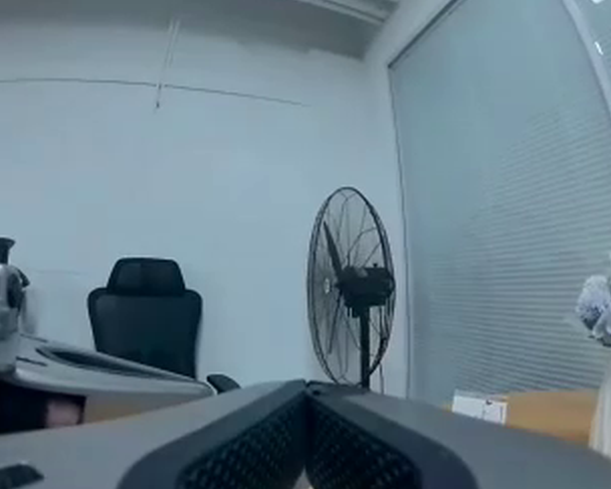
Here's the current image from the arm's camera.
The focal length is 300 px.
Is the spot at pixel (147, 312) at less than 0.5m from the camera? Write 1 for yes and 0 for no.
0
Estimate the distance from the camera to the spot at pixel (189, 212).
1.55m.
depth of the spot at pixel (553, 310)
0.83m.
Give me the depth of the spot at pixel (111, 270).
1.29m.
